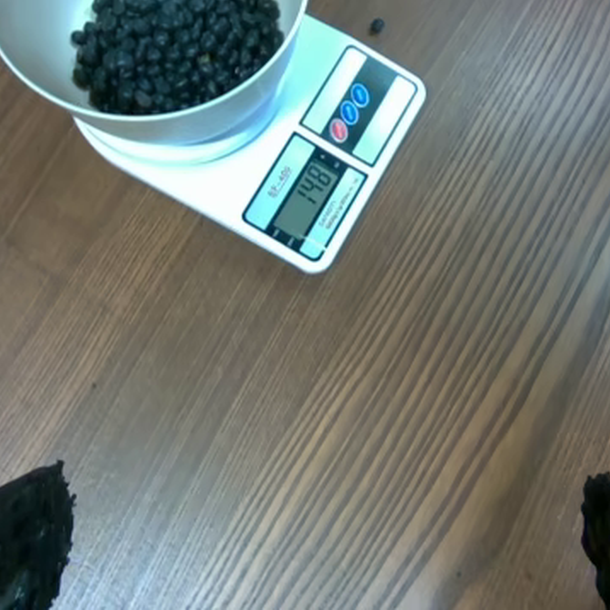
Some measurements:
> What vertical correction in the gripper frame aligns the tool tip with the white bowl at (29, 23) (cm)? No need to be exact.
Move 8 centimeters up.
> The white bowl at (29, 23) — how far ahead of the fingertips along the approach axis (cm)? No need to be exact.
Estimated 26 centimeters.
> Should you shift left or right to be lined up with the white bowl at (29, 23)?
The white bowl at (29, 23)? left.
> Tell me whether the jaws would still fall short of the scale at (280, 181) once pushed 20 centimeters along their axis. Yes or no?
yes
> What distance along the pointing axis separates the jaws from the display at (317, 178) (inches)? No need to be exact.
It's 11 inches.
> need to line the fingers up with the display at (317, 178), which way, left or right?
The answer is left.
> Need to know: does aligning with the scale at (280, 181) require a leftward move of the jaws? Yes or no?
yes
